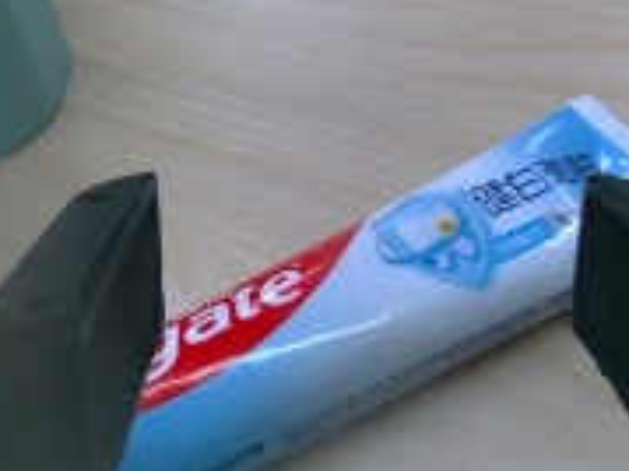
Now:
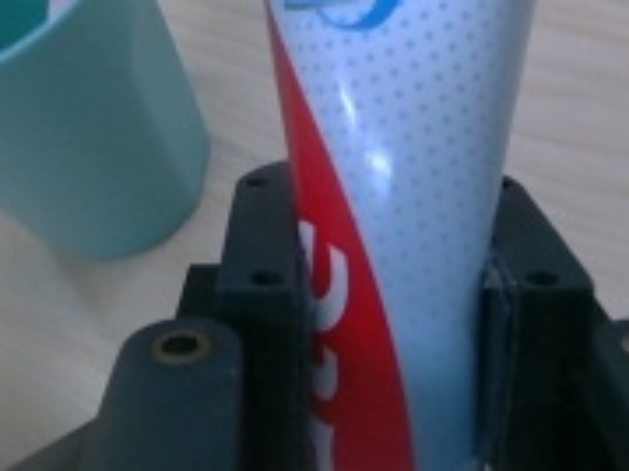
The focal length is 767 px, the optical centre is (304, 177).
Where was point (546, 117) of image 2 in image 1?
[397, 25]
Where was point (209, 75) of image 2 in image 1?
[71, 4]
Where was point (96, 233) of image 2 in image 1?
out of view
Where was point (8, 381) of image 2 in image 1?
out of view
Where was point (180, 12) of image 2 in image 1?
out of view
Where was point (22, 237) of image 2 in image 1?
out of view
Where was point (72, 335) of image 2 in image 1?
out of view
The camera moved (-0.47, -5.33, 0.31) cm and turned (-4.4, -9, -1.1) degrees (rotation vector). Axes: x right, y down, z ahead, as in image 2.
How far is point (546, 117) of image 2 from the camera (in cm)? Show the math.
Same point in image 1: (397, 25)
Lens distortion: small
Corrected for the turn = (397, 25) rotated by (4.4, 9, 1.1) degrees = (529, -40)
Disparity in y = -40 - 117 = -157 px
Pixels from centre = -40 - 177 = -217 px
Depth = (focal length * move down - pixels from centre * move ahead) / disparity = (767 * (-5.33) - (-217) * 0.31) / (-157) = (-4088.11 - (-67.27)) / (-157) = -4020.84 / (-157) = 25.6 cm
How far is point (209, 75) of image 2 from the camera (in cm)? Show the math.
Same point in image 1: (71, 4)
Lens distortion: small
Corrected for the turn = (71, 4) rotated by (4.4, 9, 1.1) degrees = (198, -55)
Disparity in y = -55 - 75 = -130 px
Pixels from centre = -55 - 177 = -232 px
Depth = (focal length * move down - pixels from centre * move ahead) / disparity = (767 * (-5.33) - (-232) * 0.31) / (-130) = (-4088.11 - (-71.92)) / (-130) = -4016.19 / (-130) = 30.9 cm
